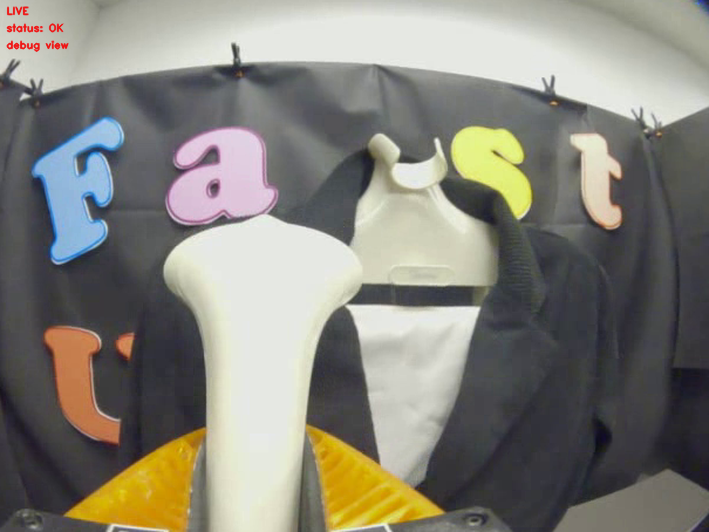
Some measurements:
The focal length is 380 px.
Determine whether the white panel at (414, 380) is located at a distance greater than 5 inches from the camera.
Yep.
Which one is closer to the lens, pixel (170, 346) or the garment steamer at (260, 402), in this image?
garment steamer at (260, 402)
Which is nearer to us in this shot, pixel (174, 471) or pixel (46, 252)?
pixel (174, 471)
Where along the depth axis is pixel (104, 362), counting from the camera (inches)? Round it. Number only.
24
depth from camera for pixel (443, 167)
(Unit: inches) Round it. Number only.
11
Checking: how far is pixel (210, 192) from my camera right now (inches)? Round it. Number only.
27
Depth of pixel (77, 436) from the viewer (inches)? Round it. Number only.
22
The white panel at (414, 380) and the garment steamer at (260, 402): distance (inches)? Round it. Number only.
6
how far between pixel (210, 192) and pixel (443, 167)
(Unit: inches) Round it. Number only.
21
